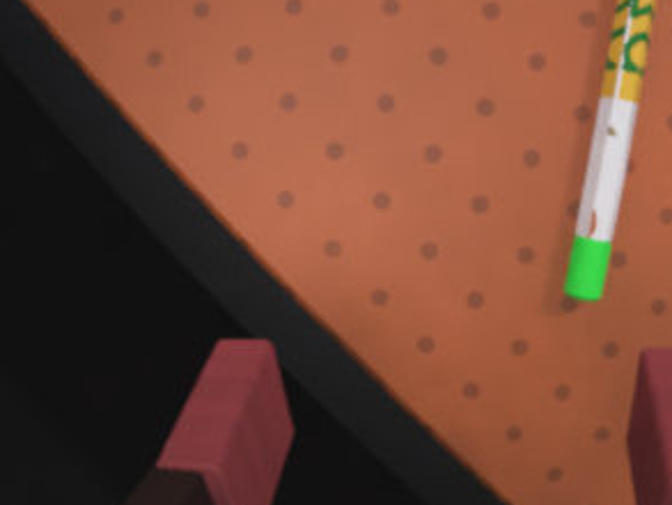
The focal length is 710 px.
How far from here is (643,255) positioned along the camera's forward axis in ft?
0.521

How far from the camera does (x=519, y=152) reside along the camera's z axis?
160mm

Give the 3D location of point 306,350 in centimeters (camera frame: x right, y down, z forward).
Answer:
(-3.5, 11.0, 81.5)

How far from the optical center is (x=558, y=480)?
170 mm

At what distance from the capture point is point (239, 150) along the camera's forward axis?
6.64 inches

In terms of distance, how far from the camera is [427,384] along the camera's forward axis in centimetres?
17.1

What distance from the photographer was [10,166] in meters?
0.654

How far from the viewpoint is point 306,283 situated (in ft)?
0.562

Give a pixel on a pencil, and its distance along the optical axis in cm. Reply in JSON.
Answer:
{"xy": [627, 44], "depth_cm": 14.5}

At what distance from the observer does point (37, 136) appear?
0.751m
